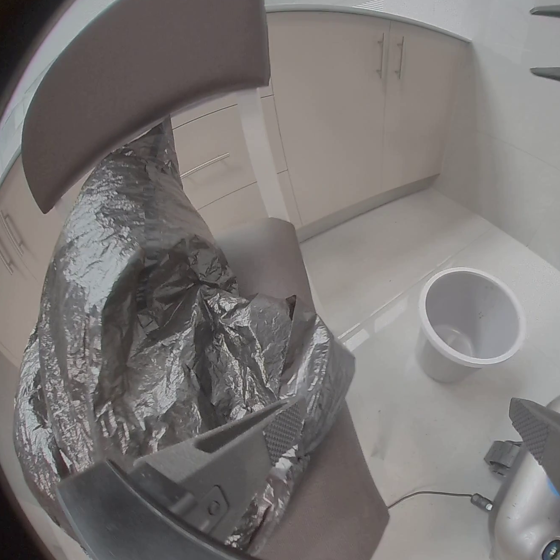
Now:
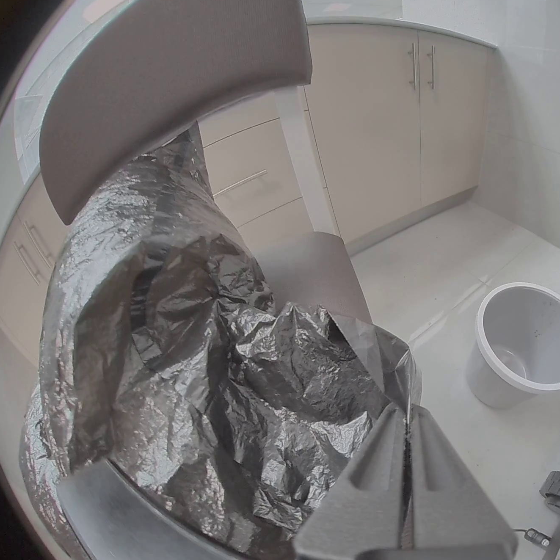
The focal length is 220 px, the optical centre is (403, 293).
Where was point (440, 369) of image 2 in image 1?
[392, 347]
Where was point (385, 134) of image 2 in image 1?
[348, 120]
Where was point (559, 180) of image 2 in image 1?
[517, 173]
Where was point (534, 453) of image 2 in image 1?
[479, 425]
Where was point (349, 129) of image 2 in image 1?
[313, 114]
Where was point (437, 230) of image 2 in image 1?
[397, 214]
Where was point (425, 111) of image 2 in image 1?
[390, 99]
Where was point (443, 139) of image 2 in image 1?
[406, 126]
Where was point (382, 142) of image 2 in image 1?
[345, 127]
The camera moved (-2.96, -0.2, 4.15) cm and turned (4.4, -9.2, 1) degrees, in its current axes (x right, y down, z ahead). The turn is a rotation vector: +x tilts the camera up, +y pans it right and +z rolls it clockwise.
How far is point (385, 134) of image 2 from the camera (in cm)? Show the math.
Same point in image 1: (348, 120)
Lens distortion: too large to triangulate
Depth: about 60.0 cm
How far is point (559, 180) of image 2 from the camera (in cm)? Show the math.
Same point in image 1: (517, 173)
Lens distortion: too large to triangulate
Depth: about 72.0 cm
